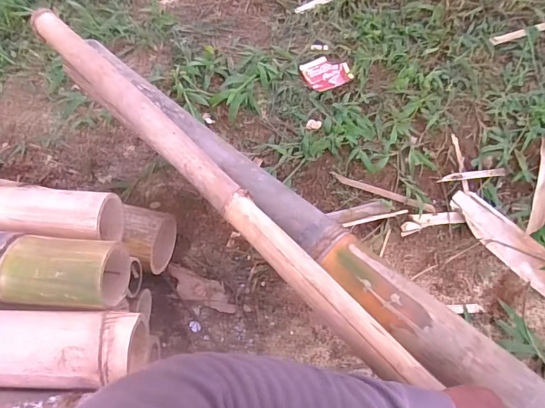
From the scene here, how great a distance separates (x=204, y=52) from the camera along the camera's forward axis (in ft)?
2.743

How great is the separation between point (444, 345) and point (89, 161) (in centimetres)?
62.8

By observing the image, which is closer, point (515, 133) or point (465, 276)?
point (465, 276)

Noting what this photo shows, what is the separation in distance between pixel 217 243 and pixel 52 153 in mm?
345

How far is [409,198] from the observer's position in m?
0.714

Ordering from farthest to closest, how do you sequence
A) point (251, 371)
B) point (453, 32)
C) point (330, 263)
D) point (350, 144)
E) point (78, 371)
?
point (453, 32) > point (350, 144) > point (330, 263) > point (78, 371) > point (251, 371)

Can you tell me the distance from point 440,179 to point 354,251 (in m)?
0.332

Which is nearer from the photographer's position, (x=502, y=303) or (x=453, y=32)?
(x=502, y=303)

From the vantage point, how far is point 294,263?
46.5 cm

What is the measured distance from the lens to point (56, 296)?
1.452 ft

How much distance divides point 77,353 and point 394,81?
697mm

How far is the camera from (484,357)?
443mm

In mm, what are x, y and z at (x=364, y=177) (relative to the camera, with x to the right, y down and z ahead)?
(156, -45, 729)

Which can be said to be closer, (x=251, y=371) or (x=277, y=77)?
(x=251, y=371)

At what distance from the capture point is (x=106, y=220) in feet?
1.801

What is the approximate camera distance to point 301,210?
526 mm

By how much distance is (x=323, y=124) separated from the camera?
2.535 ft

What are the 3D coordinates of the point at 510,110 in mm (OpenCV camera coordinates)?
(434, -170, 788)

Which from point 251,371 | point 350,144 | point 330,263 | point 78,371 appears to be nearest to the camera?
point 251,371

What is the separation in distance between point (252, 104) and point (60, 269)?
0.467 m

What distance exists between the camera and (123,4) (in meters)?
0.896

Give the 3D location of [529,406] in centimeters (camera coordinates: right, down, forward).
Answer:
(25.5, 20.1, 42.1)

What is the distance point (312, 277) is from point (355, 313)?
0.057 metres
